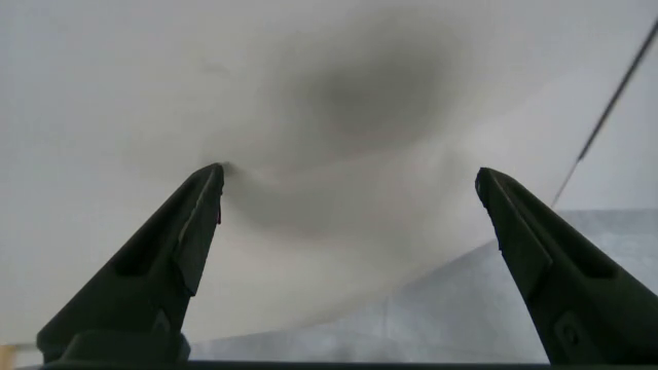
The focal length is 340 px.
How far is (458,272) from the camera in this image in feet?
1.969

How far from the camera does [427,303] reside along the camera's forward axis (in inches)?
24.19

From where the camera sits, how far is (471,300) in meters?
0.582

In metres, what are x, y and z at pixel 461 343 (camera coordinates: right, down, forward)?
(0.230, 0.277, 0.576)

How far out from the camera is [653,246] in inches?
19.19

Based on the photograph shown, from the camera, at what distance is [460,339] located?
0.578m

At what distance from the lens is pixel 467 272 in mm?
593

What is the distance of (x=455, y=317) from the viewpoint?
23.16 inches

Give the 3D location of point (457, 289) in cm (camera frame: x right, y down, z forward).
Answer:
(23.1, 18.9, 59.6)

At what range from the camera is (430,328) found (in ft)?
1.979

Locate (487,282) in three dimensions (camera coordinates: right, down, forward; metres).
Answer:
(0.276, 0.170, 0.576)

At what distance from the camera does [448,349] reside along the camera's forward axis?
583mm
